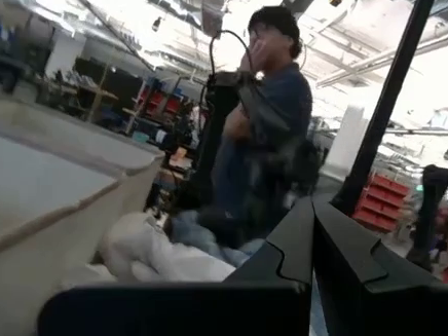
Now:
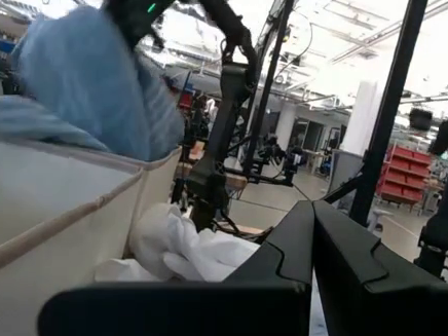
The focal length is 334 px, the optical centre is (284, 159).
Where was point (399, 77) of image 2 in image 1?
[386, 108]
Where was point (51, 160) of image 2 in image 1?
[30, 155]
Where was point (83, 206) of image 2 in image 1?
[62, 208]
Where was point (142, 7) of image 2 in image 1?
moved
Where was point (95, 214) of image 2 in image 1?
[70, 218]
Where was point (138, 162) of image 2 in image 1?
[120, 166]
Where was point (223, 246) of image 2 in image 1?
[197, 260]
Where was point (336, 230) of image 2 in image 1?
on the gripper
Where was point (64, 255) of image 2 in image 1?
[35, 258]
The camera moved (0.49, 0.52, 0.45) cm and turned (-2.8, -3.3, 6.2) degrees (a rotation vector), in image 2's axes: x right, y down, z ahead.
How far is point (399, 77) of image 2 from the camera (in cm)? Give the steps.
Match in image 1: (386, 108)
Lens distortion: small
With the camera's turn undone = (386, 108) rotated by (2.8, 3.3, -6.2) degrees = (401, 78)
Shift in x = 401 - 399 = 2 px, too small to triangulate
Estimated depth ≈ 77.9 cm
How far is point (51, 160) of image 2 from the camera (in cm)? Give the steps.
Match in image 1: (30, 155)
Lens distortion: small
With the camera's turn undone = (30, 155) rotated by (2.8, 3.3, -6.2) degrees = (59, 165)
Shift in x = 59 - 51 = 8 px, too small to triangulate
Estimated depth ≈ 35.5 cm
